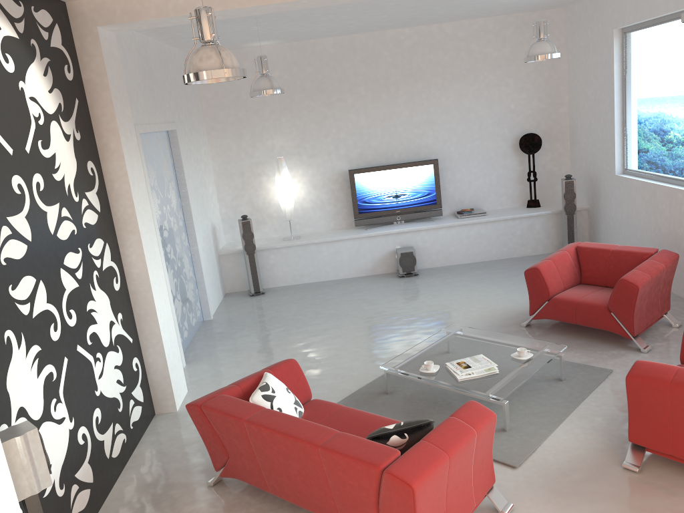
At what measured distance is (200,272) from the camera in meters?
7.65

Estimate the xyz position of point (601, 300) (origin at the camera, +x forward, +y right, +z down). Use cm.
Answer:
(564, 247, 42)

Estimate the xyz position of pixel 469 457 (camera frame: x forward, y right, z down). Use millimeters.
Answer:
(3278, 708, 1111)

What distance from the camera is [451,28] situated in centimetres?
869

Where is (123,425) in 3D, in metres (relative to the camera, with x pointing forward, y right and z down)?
(4.64, -1.71, 1.32)

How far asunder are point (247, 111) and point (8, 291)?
20.0 feet

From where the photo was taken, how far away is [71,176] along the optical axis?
14.0 ft

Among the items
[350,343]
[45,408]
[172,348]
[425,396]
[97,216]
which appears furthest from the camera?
[350,343]

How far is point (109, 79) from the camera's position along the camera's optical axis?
4.69 metres

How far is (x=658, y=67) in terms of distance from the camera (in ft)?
21.8

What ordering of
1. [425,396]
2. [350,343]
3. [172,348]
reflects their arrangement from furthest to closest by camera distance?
[350,343], [172,348], [425,396]

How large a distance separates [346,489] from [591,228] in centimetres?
683

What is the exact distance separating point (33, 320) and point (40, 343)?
152 millimetres

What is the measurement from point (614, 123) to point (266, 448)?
6.35 meters

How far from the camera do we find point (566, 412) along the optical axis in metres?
4.54

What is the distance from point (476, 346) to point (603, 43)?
189 inches

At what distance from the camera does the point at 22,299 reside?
3438mm

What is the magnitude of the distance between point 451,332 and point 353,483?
2.74 metres

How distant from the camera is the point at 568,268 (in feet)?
20.3

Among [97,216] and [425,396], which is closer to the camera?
[97,216]

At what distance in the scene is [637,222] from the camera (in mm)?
7310

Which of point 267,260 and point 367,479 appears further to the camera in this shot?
point 267,260

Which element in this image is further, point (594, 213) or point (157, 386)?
point (594, 213)
